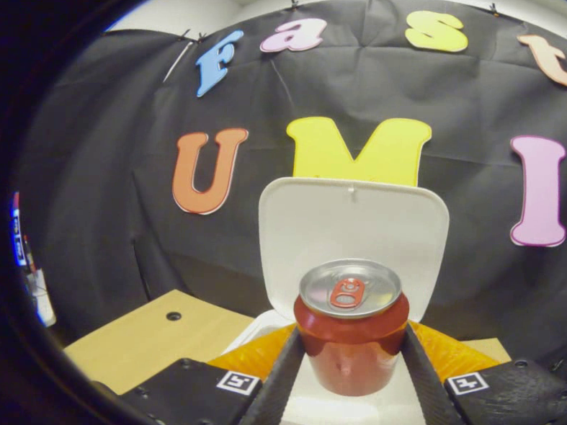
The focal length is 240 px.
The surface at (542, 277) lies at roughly 260 mm from the camera.
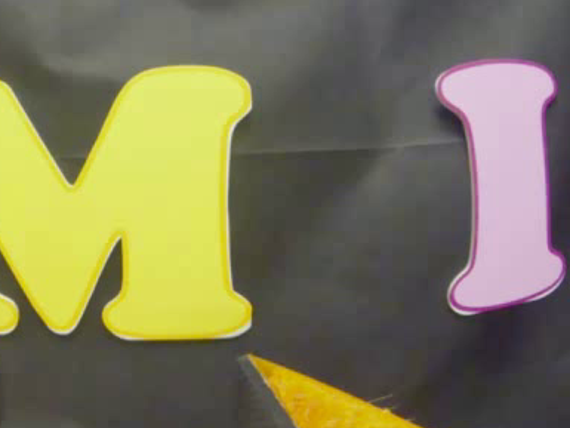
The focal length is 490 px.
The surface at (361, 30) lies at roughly 461 mm from the camera.
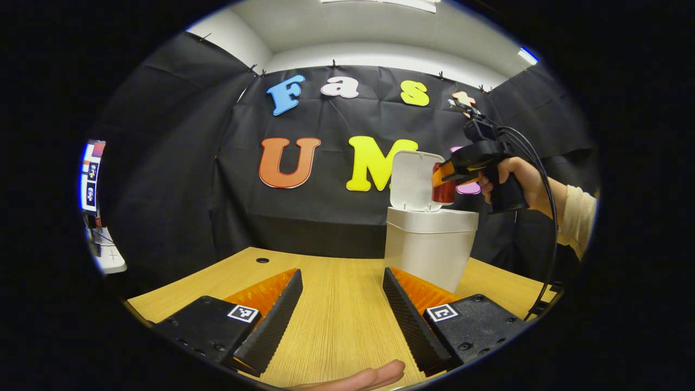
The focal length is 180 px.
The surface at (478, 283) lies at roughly 367 mm from the camera.
